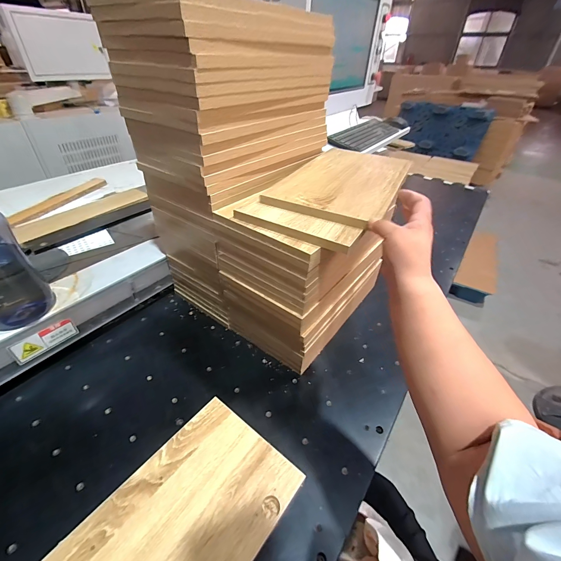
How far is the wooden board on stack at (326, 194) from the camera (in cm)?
55.3
